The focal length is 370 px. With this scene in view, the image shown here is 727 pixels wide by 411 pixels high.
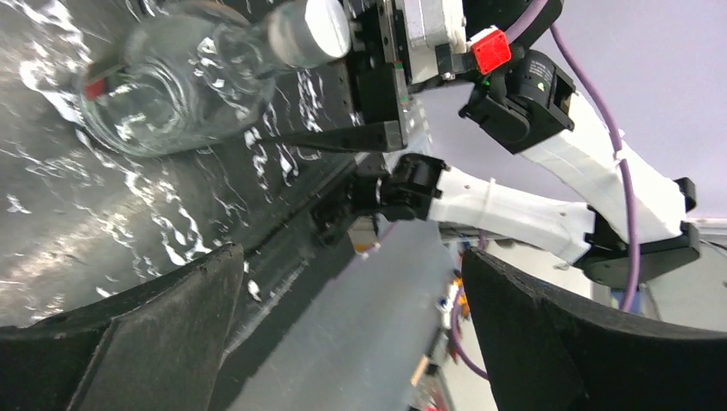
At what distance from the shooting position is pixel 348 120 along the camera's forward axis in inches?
23.08

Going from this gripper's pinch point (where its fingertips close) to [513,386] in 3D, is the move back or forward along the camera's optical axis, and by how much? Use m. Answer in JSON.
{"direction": "back", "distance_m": 0.047}

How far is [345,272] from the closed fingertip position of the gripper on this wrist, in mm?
441

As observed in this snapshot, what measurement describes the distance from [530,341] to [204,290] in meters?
0.09

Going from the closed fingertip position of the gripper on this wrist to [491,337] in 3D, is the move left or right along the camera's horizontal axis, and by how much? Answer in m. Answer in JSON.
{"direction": "right", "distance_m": 0.045}

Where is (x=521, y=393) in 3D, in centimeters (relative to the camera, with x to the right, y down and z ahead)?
(4.3, 4.8, 9.6)

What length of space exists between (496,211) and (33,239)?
1.525 ft

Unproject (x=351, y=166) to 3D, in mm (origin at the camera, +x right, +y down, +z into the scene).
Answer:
(-8, -68, 596)

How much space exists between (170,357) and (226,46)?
0.19 meters

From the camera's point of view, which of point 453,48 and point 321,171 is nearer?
point 453,48

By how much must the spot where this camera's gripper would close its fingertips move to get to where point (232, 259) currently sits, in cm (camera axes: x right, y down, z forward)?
(-4.5, 0.1, -1.0)

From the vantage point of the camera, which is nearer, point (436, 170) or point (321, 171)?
point (436, 170)

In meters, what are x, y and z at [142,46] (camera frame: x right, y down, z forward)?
(-0.141, -0.107, 0.240)

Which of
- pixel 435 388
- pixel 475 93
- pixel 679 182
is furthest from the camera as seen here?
pixel 435 388

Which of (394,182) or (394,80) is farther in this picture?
(394,182)

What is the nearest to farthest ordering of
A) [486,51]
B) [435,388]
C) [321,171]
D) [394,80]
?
[486,51], [394,80], [321,171], [435,388]

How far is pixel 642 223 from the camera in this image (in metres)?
0.37

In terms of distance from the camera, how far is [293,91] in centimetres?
49.1

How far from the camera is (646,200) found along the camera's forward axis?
36.0 cm

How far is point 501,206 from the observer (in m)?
0.47

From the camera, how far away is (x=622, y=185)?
0.35m

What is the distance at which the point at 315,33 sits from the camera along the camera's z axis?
180mm

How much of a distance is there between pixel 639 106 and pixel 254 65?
0.62 metres

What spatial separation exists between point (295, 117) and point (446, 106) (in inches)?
14.79

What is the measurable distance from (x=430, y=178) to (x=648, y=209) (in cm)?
23.4

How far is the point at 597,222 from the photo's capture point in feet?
1.46

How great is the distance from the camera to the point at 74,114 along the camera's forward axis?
0.30 meters
